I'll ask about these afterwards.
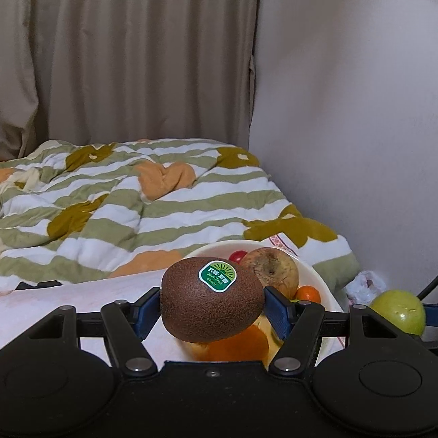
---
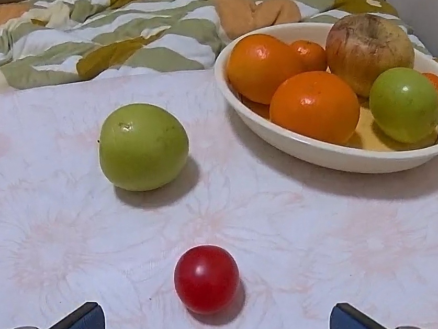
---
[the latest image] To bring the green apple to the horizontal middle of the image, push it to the right.
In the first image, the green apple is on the right.
